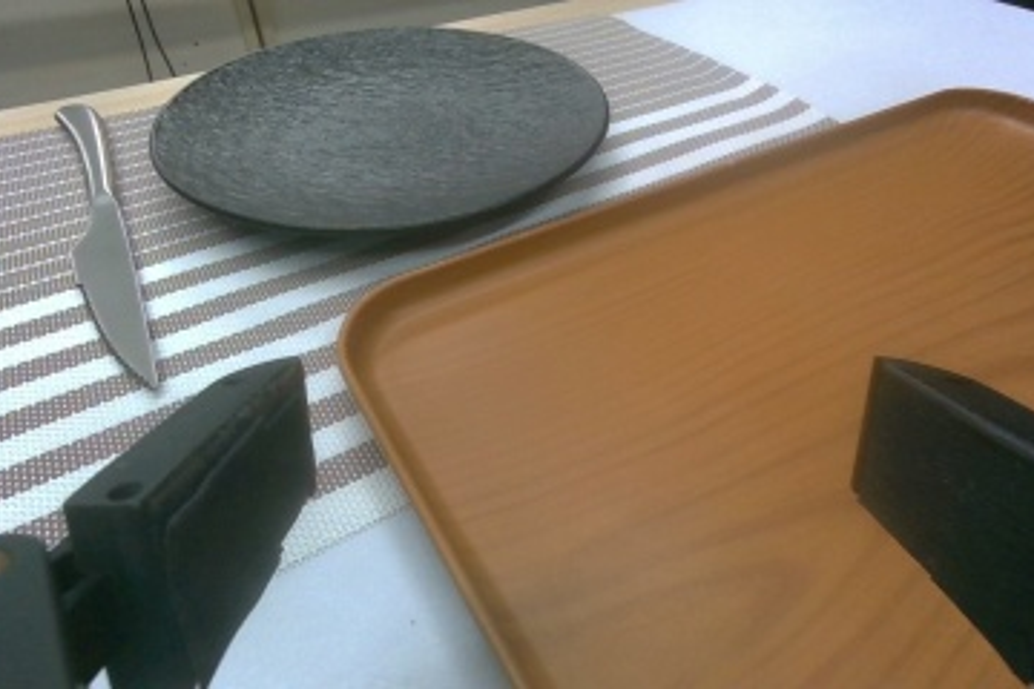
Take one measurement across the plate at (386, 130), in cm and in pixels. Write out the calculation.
True size: about 20.2 cm
Opposite edges: (153, 130), (604, 130)
Apparent size = 604 - 153 = 451 px
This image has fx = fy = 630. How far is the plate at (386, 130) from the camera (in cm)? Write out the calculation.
Depth = focal length * true size / apparent size = 630 * 20.2 / 451 = 28.2 cm
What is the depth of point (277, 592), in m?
0.154
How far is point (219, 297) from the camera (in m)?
0.230
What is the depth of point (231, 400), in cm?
8.1
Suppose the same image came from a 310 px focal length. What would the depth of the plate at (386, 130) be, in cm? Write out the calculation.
Depth = focal length * true size / apparent size = 310 * 20.2 / 451 = 13.9 cm
